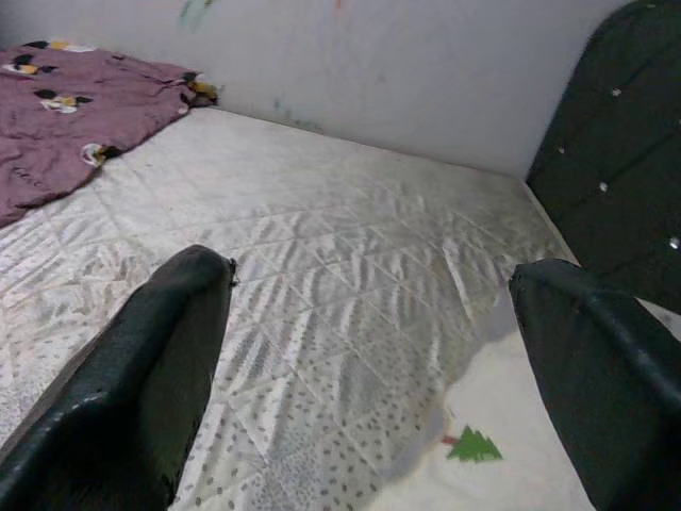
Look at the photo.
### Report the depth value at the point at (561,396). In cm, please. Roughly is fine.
8

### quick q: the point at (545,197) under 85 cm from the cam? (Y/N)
N

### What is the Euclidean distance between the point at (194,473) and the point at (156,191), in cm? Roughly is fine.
62

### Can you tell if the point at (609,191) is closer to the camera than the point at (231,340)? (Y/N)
N

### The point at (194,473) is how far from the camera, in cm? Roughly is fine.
45

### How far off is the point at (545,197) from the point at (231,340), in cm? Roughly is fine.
98

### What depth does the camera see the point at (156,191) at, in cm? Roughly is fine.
90

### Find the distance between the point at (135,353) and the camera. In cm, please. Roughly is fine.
6

